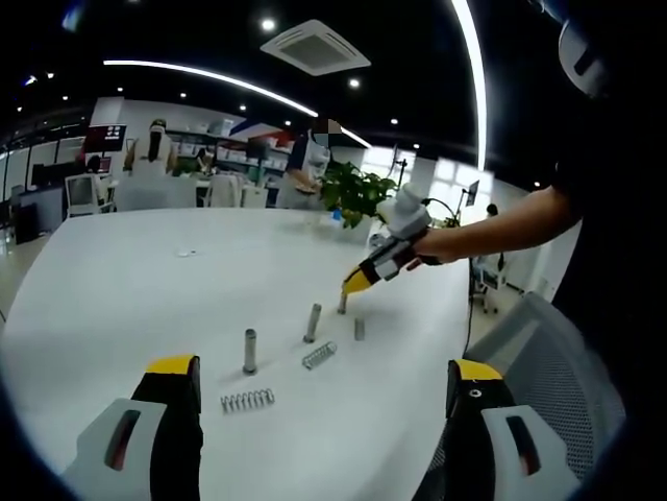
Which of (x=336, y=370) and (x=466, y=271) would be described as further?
(x=466, y=271)

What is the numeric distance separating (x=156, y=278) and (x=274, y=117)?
5.608m

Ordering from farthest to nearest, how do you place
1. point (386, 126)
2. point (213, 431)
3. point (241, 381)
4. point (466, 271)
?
point (386, 126)
point (466, 271)
point (241, 381)
point (213, 431)

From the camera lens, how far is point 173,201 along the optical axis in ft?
3.143

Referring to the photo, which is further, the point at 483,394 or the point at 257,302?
the point at 257,302

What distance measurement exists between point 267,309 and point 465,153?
532.3 centimetres

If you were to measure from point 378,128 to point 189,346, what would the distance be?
530.0cm

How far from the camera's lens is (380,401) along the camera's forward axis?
0.207 m

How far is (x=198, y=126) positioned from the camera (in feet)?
11.784

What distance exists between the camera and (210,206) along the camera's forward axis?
100.33 inches

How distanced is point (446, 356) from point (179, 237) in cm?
70.8

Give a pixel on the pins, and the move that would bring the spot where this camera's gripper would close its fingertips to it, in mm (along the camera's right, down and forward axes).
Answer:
[251,352], offset (-82, 36, 83)

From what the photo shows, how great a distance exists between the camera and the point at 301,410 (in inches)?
7.06

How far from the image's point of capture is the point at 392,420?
0.596 ft

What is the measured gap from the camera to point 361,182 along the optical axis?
33.54 inches

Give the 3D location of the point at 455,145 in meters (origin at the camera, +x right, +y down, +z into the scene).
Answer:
(2.661, -2.380, 3.641)

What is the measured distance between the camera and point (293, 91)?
135.06 inches

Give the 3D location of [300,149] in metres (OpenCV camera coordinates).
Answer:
(-0.205, -0.770, 1.418)
